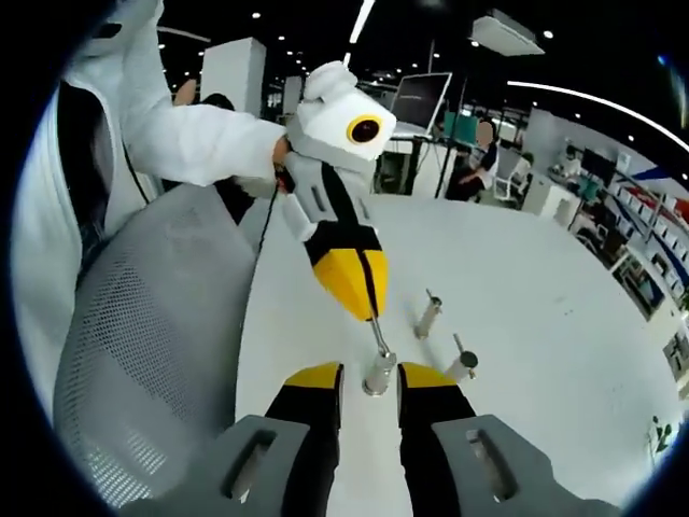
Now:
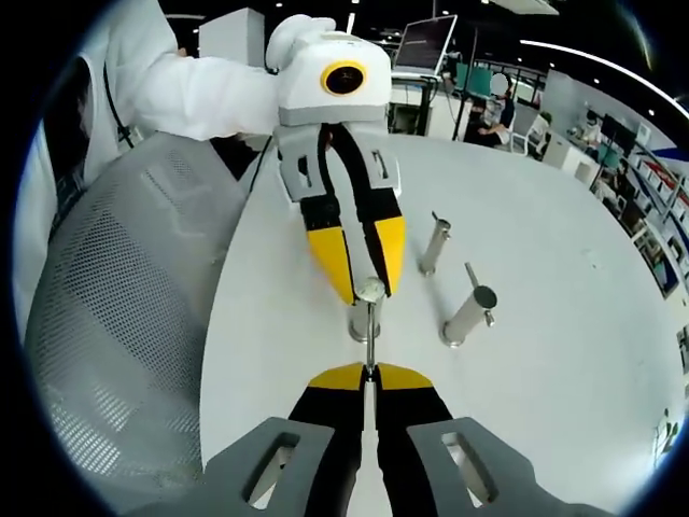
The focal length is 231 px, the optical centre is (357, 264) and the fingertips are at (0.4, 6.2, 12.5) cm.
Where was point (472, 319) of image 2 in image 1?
[458, 378]
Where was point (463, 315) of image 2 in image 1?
[452, 374]
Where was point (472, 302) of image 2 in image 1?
[458, 363]
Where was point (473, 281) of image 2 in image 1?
[459, 347]
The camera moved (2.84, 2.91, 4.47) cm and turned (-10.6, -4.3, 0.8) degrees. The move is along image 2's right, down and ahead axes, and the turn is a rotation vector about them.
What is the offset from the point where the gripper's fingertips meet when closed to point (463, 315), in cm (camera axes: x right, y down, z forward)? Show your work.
Match in image 1: (452, 374)
Lens distortion: too large to triangulate
Estimated depth ≈ 15.2 cm
Right of the camera ≈ 7.7 cm
Down from the camera ≈ 3.6 cm
From the fingertips = (right, down, depth) - fingertips = (7.7, 3.6, 15.2) - (0.4, 6.2, 12.5) = (7.3, -2.6, 2.7) cm
Would closing now pinch that exact spot? no
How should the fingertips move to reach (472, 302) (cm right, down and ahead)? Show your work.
Match in image 1: (458, 363)
Lens distortion: too large to triangulate
Estimated depth ≈ 14.1 cm
Right of the camera ≈ 7.7 cm
Down from the camera ≈ 2.5 cm
From the fingertips = (right, down, depth) - fingertips = (7.7, 2.5, 14.1) - (0.4, 6.2, 12.5) = (7.3, -3.7, 1.6) cm
Would closing now pinch that exact spot? no
